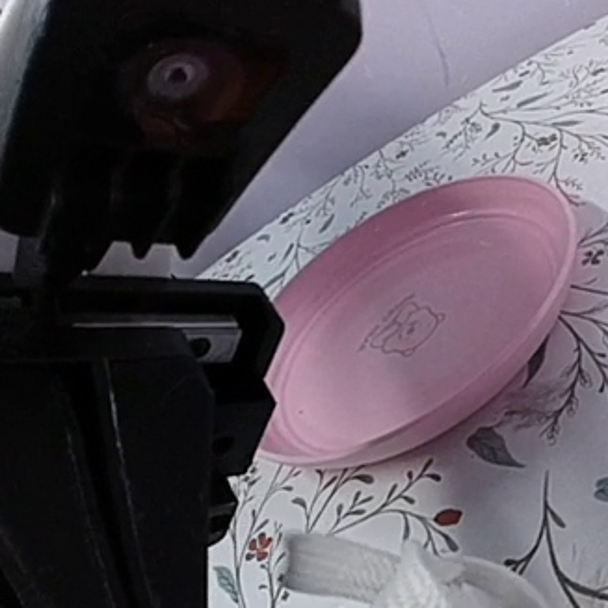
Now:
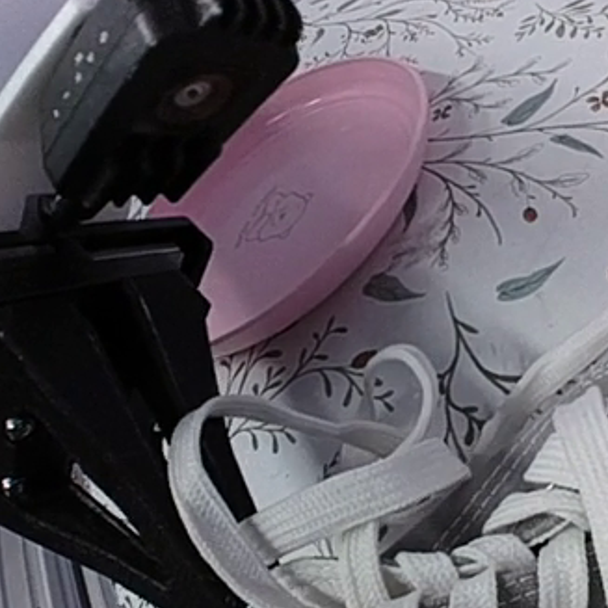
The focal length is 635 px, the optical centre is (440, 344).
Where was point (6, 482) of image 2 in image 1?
moved
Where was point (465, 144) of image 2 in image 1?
out of view
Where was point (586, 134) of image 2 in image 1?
out of view
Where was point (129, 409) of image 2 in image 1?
moved
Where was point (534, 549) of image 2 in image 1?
out of view
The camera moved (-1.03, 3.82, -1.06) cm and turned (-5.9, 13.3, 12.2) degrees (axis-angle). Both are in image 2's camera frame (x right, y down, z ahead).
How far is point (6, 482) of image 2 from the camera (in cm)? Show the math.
Match in image 1: it moved, so can't triangulate
Depth by eye ≈ 12.8 cm
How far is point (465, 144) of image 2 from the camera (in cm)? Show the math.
Match in image 1: out of view, so can't triangulate
Depth by eye ≈ 28.5 cm
